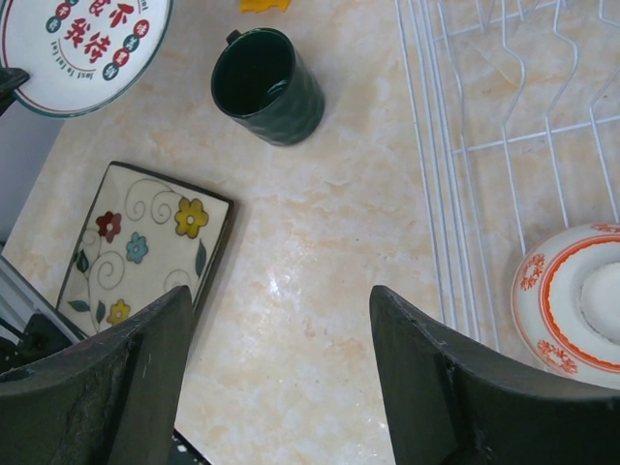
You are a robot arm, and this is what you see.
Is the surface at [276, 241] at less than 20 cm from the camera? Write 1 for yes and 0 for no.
0
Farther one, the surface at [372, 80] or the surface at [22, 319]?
the surface at [22, 319]
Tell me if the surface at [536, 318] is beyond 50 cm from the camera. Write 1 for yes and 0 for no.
0
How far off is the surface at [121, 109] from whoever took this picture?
roughly 57.1 cm
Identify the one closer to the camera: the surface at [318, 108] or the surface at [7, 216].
the surface at [318, 108]
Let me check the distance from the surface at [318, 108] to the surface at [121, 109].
roughly 31.1 cm
